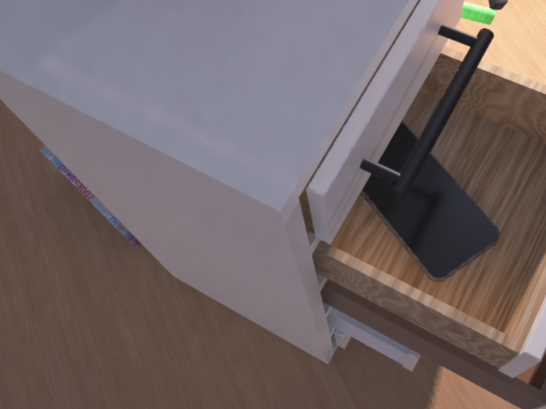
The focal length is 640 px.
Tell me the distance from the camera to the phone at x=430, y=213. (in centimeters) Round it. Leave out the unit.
55
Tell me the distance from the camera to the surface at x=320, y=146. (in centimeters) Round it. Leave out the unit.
36
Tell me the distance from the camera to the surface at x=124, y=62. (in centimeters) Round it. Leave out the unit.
40
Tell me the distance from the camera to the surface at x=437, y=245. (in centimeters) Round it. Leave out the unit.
53
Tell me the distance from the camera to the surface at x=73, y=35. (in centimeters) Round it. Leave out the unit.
41
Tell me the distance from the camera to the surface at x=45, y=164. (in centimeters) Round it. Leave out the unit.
102
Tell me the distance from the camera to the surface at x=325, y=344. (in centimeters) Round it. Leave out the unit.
74
